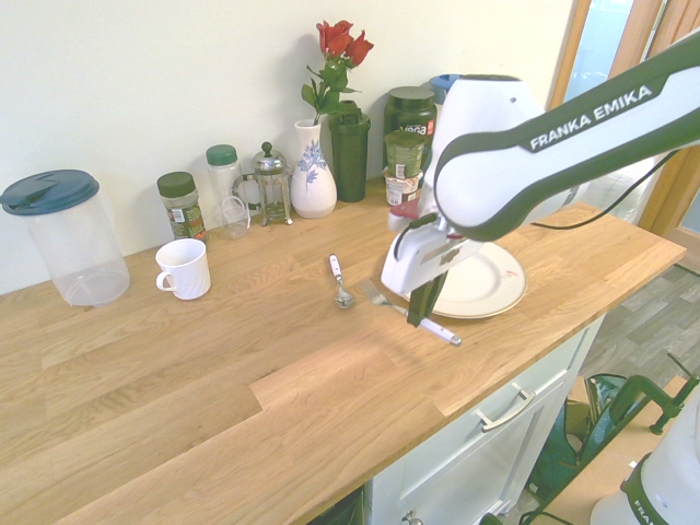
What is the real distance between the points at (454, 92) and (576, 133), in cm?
18.0
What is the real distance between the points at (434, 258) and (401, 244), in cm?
6.9
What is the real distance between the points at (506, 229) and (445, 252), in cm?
18.8
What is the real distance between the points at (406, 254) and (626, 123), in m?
0.254
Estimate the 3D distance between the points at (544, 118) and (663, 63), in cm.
7.7
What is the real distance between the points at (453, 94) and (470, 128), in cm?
4.2
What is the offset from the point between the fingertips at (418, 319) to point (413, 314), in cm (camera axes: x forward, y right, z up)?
-1.6, -0.9, 1.0
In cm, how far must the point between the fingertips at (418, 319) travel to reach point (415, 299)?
4.9
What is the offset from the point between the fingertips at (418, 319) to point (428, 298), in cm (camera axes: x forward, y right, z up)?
-4.2, 0.7, 3.6
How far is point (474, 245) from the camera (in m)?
0.614
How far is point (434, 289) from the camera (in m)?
0.610
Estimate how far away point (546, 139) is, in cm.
32.6
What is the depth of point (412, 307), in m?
0.626
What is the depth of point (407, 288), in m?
0.526
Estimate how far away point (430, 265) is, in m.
0.542
